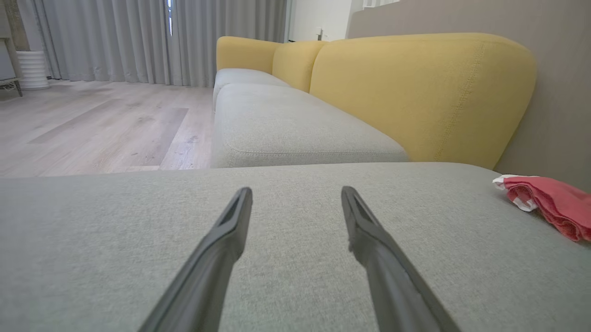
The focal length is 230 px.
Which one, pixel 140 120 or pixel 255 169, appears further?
pixel 140 120

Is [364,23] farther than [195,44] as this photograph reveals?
No

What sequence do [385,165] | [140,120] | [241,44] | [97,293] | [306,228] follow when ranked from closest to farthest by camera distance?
[97,293] < [306,228] < [385,165] < [140,120] < [241,44]

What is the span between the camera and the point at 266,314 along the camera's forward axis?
0.487ft

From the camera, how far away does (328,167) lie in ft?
1.289

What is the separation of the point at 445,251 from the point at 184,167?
1.129m

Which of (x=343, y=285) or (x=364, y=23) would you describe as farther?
(x=364, y=23)

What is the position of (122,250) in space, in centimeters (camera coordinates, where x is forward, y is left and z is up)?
(17.9, 14.1, -6.1)

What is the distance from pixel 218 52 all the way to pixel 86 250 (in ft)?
8.994

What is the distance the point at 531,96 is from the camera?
62.3 centimetres

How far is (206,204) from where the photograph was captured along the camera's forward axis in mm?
248

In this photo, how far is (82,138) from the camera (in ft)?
4.134

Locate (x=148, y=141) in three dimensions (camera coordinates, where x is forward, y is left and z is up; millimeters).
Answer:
(1321, 874, 206)

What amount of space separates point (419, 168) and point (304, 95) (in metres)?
0.873

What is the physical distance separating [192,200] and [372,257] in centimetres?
22.5

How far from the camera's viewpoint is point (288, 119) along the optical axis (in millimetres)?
684

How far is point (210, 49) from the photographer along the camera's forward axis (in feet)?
9.989

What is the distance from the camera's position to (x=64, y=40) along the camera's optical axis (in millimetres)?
2515

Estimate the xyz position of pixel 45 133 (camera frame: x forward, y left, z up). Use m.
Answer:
(1.252, 1.479, 0.251)

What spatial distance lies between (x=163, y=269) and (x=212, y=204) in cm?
9.0

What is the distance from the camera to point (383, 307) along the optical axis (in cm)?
6.3

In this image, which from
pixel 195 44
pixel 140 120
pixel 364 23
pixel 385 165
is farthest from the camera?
pixel 195 44

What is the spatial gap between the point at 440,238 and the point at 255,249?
195mm
